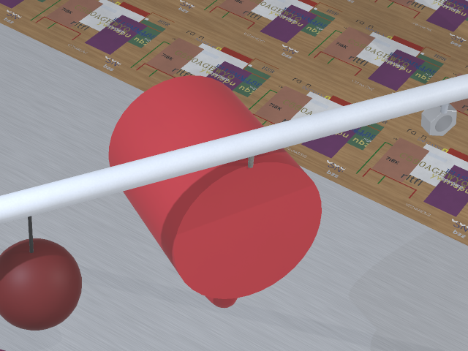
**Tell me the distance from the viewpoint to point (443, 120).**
66.2 centimetres

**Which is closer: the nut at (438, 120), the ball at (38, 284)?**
the ball

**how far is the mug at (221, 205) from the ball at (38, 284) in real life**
9.8 centimetres

